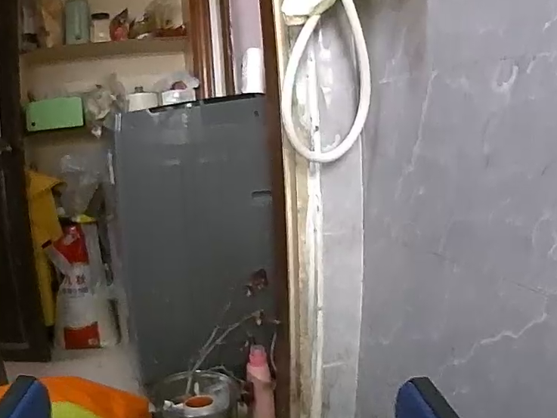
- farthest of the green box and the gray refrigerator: The green box
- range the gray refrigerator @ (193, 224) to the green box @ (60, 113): 95.2cm
